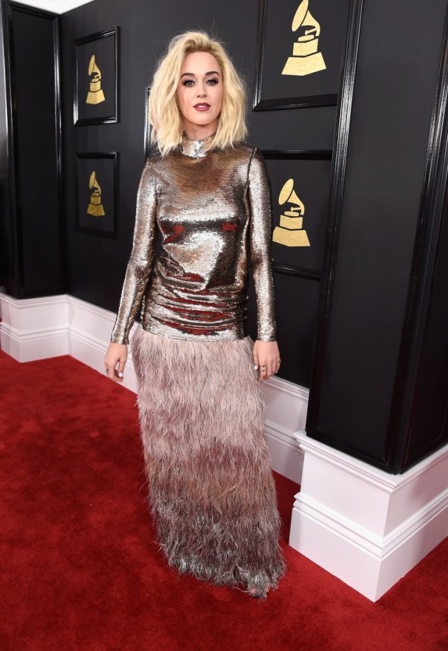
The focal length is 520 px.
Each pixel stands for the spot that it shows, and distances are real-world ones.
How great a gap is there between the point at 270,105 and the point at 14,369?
8.22 feet

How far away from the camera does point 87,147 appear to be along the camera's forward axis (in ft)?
11.3

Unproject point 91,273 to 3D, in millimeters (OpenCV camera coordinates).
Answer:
(-923, -360, 3643)

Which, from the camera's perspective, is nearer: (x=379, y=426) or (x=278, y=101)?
(x=379, y=426)

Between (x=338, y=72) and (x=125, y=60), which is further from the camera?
(x=125, y=60)

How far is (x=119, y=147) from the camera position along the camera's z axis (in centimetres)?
318

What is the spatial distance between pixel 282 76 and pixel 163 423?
149cm

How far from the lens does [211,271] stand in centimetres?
162

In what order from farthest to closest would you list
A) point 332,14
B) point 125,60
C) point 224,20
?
point 125,60
point 224,20
point 332,14

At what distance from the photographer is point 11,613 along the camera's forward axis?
1.63 meters

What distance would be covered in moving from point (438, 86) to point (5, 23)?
296 centimetres

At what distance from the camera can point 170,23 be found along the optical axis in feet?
8.82

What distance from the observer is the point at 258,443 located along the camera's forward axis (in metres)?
1.71

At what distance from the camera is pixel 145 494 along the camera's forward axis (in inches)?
91.3

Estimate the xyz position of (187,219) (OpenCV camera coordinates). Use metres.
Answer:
(-0.11, -0.32, 1.59)

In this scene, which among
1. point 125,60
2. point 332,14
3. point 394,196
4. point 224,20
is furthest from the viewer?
point 125,60

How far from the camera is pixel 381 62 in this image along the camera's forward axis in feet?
4.82

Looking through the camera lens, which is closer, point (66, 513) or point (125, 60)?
point (66, 513)

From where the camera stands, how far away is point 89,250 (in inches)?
142

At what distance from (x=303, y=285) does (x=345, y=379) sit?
2.22 feet

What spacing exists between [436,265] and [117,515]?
1.56 m

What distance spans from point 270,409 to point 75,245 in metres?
2.04

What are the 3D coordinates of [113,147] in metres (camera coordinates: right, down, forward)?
(-0.68, -1.09, 3.22)
